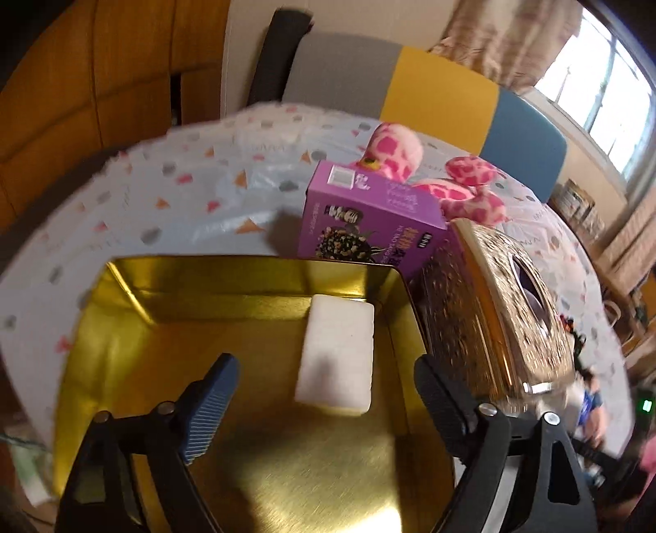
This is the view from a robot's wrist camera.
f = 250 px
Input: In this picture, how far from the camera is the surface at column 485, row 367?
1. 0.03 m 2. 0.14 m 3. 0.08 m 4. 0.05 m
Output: 2
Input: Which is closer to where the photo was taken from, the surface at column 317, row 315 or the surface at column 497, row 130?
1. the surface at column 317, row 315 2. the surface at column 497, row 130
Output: 1
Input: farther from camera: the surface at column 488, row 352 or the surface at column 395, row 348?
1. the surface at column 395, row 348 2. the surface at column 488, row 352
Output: 1
